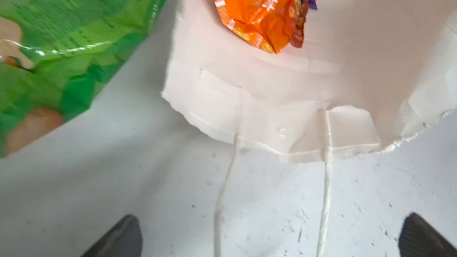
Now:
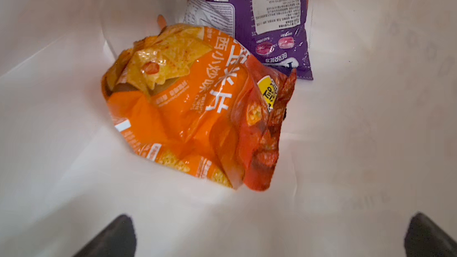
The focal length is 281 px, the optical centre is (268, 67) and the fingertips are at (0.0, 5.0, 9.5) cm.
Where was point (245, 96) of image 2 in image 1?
[288, 1]
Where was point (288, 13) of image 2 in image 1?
out of view
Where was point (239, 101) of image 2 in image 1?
[284, 4]
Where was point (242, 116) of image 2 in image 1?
[286, 11]
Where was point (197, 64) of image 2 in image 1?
out of view
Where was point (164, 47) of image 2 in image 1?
out of view
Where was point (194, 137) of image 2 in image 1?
[252, 22]
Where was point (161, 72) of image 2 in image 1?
out of view
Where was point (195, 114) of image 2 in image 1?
[255, 8]
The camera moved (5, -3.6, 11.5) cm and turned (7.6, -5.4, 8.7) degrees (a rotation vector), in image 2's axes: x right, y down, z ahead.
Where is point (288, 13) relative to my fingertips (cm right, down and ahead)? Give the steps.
In image 1: out of view, so can't triangulate
Depth by eye ≈ 26.1 cm
Right of the camera ≈ 1.8 cm
Down from the camera ≈ -4.7 cm
From the fingertips = (right, down, depth) - fingertips = (1.8, -4.7, 26.1) - (0.0, 5.0, 9.5) = (1.8, -9.7, 16.6) cm
Would closing now pinch that exact spot? no
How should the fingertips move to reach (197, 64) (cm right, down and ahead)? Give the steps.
In image 1: out of view, so can't triangulate
Depth by eye ≈ 18.6 cm
Right of the camera = (x - centre x) × depth / focal length = (197 - 268) × 18.6 / 281 = -4.7 cm
Down from the camera = (y - centre y) × depth / focal length = (64 - 67) × 18.6 / 281 = -0.2 cm
From the fingertips = (right, down, depth) - fingertips = (-4.7, -0.2, 18.6) - (0.0, 5.0, 9.5) = (-4.7, -5.2, 9.1) cm
Would closing now pinch that exact spot? no
